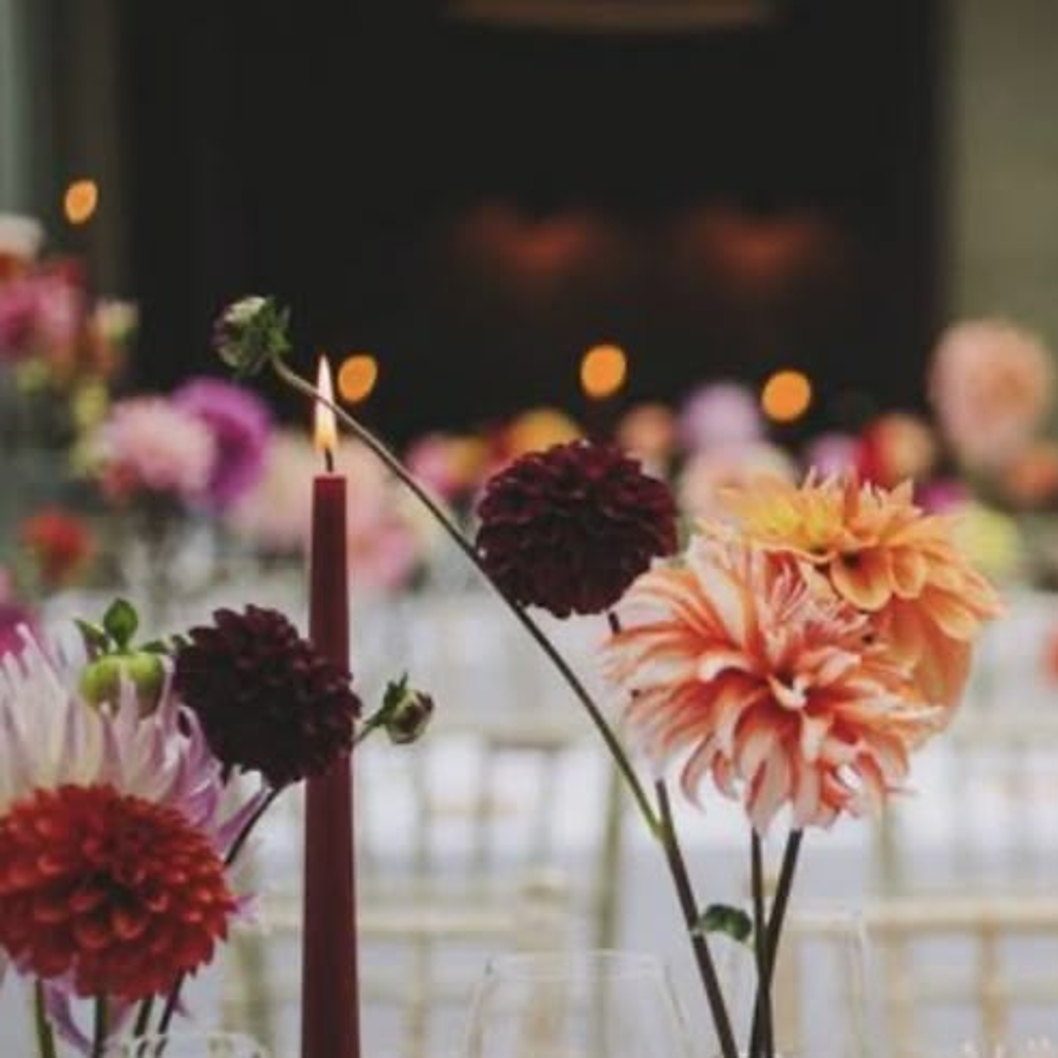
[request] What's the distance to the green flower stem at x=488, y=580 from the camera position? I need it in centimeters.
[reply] Roughly 132.7cm.
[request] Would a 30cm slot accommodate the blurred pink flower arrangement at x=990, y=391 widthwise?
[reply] Yes.
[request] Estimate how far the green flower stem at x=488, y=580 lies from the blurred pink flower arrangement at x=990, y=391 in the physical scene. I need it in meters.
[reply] Roughly 2.988m.
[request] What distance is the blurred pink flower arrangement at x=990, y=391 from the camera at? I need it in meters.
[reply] Roughly 4.288m.
